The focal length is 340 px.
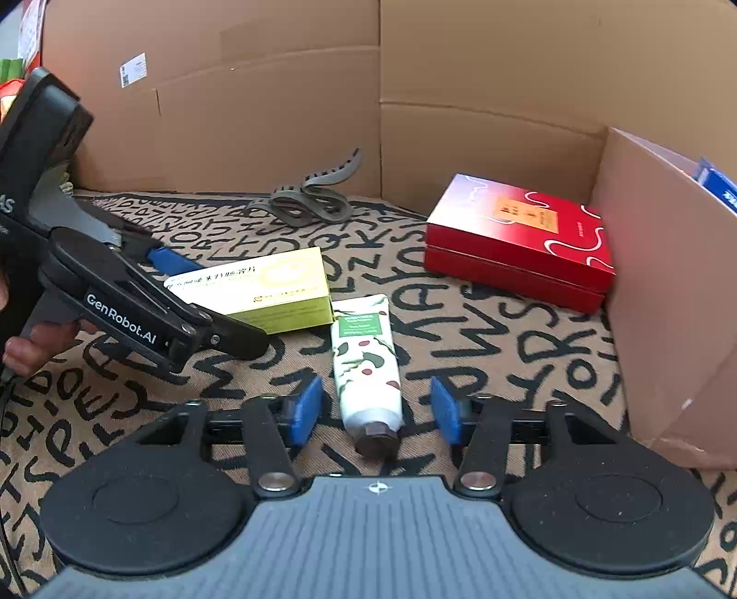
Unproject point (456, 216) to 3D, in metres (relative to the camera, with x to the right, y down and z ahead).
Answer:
(0.056, -0.060, 0.236)

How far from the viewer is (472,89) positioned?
0.270 meters

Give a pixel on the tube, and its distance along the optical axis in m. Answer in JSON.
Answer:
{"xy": [366, 364], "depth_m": 0.143}

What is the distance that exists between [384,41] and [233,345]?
304 millimetres

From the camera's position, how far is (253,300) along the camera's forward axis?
0.606ft

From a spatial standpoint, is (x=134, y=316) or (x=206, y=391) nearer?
(x=134, y=316)

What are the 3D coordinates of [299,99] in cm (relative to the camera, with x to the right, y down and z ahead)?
(-8.7, -22.2, 32.8)

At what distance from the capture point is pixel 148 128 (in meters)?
0.397

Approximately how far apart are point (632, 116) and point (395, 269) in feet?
0.892

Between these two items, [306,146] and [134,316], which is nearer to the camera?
[134,316]

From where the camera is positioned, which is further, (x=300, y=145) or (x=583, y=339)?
(x=300, y=145)

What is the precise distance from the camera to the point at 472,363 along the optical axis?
18.2cm

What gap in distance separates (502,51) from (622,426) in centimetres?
30.8

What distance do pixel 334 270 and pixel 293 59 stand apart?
25.0 centimetres

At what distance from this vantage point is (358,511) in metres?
0.050

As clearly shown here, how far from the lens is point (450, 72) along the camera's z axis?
0.877 feet

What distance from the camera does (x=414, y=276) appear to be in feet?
0.822

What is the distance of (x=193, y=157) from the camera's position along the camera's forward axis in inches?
16.11
